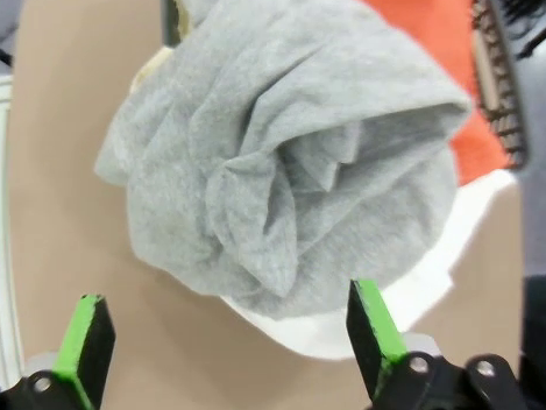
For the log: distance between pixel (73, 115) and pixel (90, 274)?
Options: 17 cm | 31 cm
17 cm
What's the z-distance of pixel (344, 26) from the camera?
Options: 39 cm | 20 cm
20 cm
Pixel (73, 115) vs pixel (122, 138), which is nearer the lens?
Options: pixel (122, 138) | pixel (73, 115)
pixel (122, 138)
